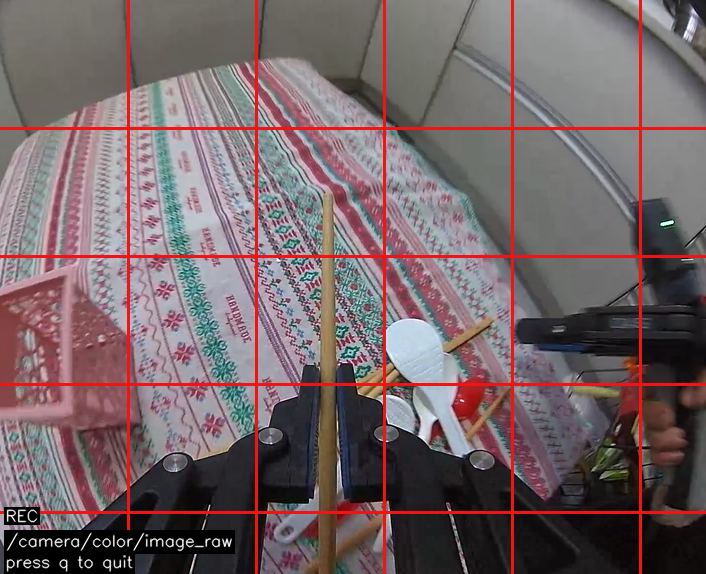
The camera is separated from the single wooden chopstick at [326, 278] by 15.3 cm.
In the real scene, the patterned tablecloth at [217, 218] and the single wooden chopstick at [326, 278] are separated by 16.5 cm, point to point.
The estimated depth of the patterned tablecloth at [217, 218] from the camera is 26.1 cm.
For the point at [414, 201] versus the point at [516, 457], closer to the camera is the point at [516, 457].
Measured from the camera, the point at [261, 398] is 20.4 cm away.
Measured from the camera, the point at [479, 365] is 26.2 cm away.
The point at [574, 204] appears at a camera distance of 54.9 cm.
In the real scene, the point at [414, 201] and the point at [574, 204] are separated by 49.5 cm, point to point.
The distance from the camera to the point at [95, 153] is 27.6 cm.
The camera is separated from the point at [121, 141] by 29.7 cm.
